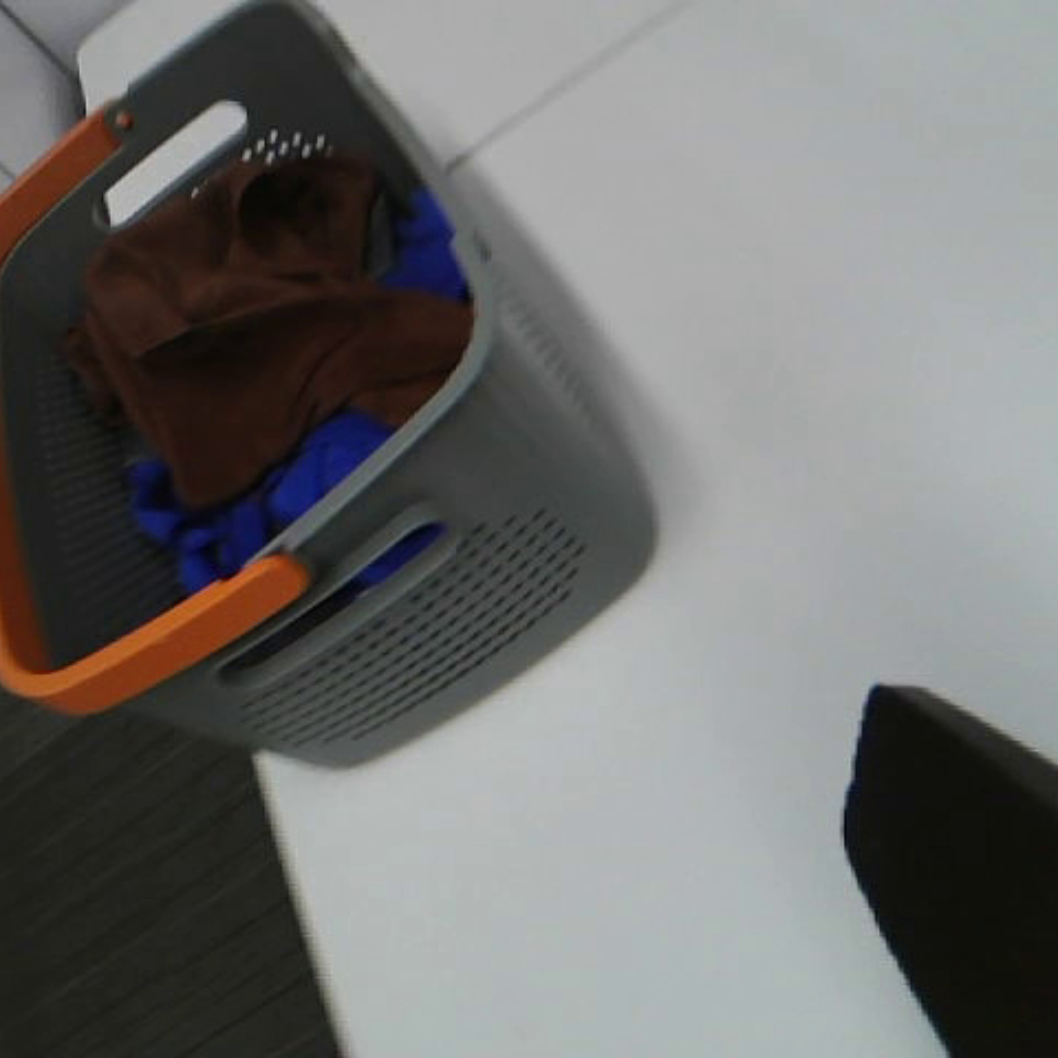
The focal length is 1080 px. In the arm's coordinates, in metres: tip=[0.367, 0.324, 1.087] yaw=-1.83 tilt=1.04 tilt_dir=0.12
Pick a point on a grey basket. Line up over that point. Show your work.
Grey basket: pixel (565, 497)
Where the gripper would land: (936, 1050)
Offset right in the image ≈ -0.082 m
Offset up in the image ≈ 0.201 m
Image right, in the arm's axes = (cos(yaw), sin(yaw)) = (cos(-1.83), sin(-1.83)) = (-0.256, -0.967)
Image up, in the arm's axes = (-sin(yaw), cos(yaw)) = (0.967, -0.256)
Move = offset right × image right + offset up × image up = -0.082 × (-0.256, -0.967) + 0.201 × (0.967, -0.256) = (0.215, 0.028) m
Target = tip + move = (0.367, 0.324) + (0.215, 0.028) = (0.582, 0.352) m
Length of the move = √(0.215² + 0.028²) = 0.217 m
Lined up to begin with (within 0.02 m)? 0.217 ≥ 0.02, so no
